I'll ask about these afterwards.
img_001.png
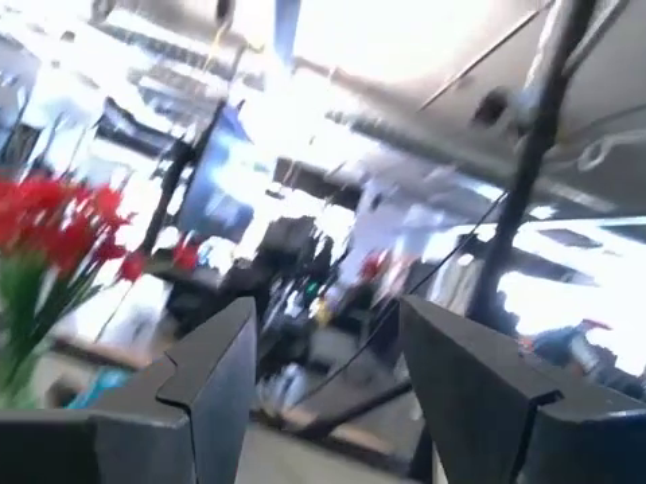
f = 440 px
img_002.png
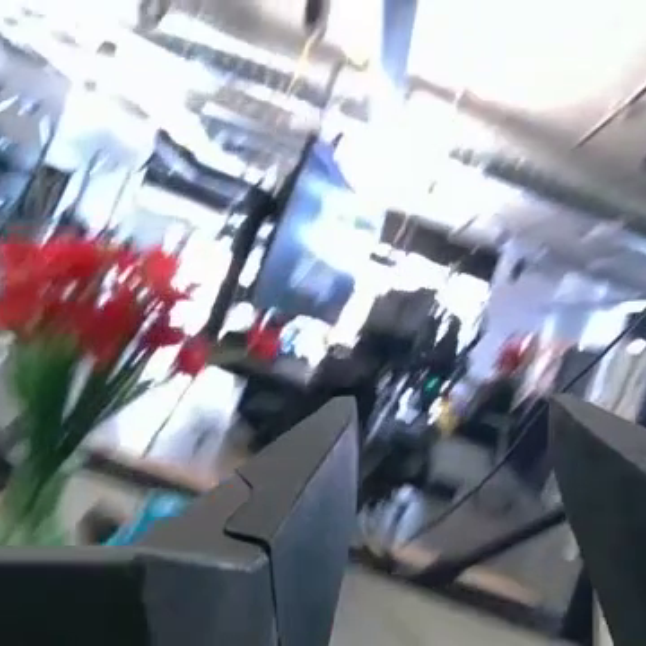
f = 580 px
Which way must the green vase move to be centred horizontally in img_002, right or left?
right
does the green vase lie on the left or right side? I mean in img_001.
left
